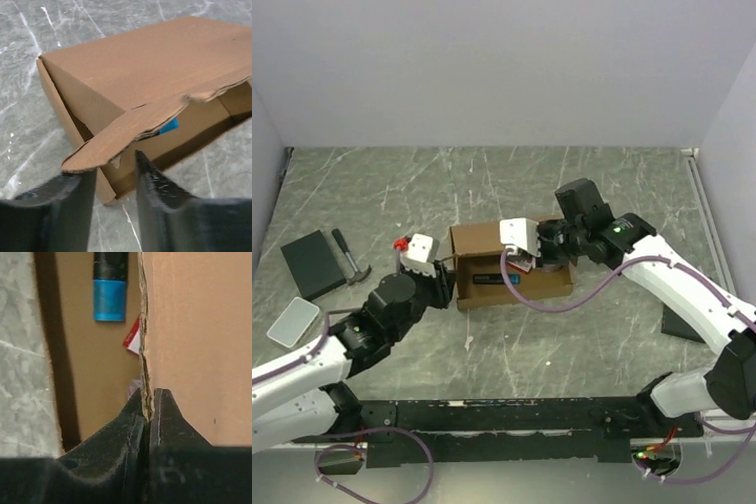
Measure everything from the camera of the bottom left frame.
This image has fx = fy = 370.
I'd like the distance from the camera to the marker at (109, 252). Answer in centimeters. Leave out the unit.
28.8
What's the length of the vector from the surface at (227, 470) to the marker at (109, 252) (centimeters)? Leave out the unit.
27.8
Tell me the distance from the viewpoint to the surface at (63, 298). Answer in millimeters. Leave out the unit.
300
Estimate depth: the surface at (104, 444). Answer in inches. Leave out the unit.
3.5
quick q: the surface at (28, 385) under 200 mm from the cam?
nope
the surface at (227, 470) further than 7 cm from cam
nope
